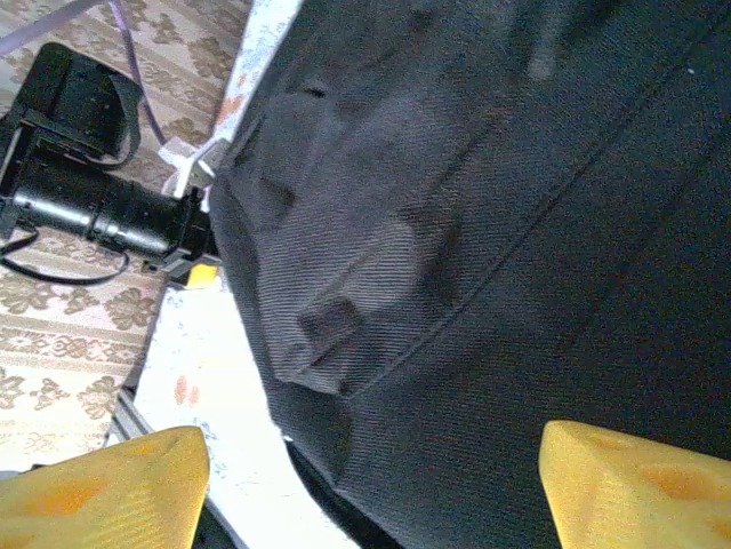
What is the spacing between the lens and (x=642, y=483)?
65 mm

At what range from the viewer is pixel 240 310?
0.22 metres

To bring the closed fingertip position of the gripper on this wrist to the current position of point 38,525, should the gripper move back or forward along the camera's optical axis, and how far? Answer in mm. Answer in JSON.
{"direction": "back", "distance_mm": 35}

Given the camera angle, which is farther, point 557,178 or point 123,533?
point 557,178

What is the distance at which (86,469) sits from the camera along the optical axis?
0.235 ft

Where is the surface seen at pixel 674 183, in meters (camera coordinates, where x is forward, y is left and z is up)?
(0.121, -0.084, 0.025)

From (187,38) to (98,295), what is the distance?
1.385 feet

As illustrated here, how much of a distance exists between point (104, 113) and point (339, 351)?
26.7cm

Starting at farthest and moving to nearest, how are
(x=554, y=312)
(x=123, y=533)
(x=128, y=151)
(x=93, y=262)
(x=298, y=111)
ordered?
1. (x=93, y=262)
2. (x=128, y=151)
3. (x=298, y=111)
4. (x=554, y=312)
5. (x=123, y=533)

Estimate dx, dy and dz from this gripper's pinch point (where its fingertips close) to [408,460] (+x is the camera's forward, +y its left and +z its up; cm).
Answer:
(4.1, -1.1, -2.0)

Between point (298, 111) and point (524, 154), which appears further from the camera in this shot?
point (298, 111)

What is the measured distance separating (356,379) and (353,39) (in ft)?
0.56

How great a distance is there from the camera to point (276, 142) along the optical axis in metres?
0.21

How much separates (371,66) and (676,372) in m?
0.15

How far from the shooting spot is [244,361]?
1.470ft

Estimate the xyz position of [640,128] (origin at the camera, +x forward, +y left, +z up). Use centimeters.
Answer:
(12.8, -7.9, 4.2)

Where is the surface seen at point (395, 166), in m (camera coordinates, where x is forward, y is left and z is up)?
(0.142, -0.009, 0.034)

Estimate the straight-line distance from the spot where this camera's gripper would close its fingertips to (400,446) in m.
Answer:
0.05

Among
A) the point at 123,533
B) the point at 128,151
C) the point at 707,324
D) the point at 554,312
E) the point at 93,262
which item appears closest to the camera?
the point at 123,533

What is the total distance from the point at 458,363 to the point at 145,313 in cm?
68.4

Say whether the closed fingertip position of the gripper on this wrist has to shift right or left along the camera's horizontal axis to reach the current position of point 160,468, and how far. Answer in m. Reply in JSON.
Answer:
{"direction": "left", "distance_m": 0.036}

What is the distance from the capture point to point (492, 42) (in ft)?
0.45

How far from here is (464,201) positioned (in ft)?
0.47

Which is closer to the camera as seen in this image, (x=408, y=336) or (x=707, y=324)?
(x=707, y=324)

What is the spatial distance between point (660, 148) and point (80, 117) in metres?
0.33

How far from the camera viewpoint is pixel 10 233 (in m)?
0.30

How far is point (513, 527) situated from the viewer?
0.11 metres
